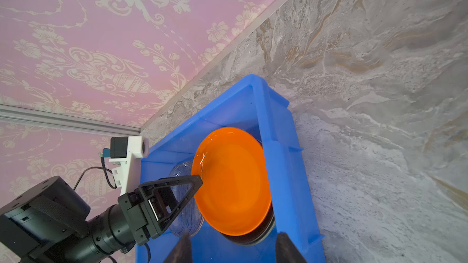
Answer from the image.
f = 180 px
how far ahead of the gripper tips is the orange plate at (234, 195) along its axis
152 mm

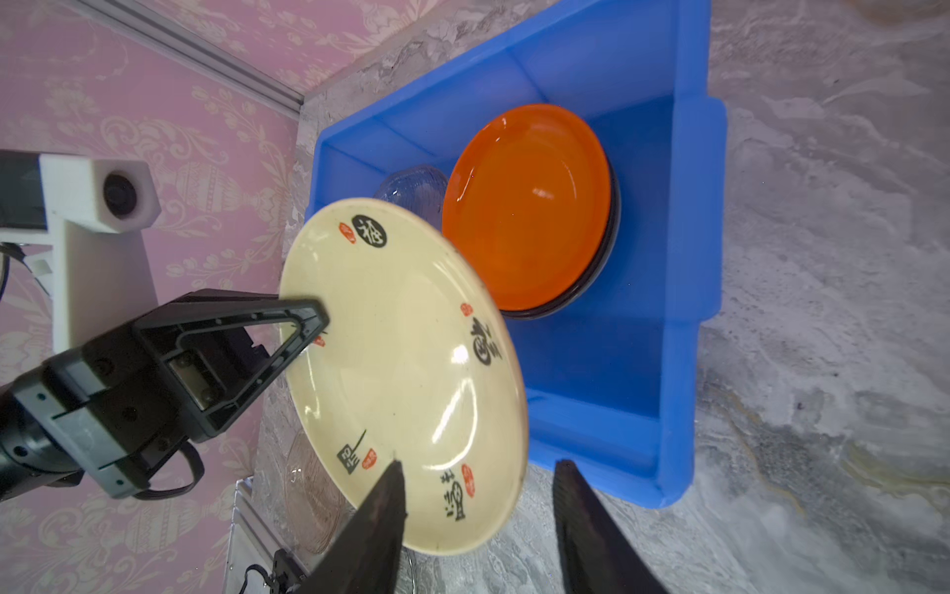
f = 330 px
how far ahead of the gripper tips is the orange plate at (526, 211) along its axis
210 mm

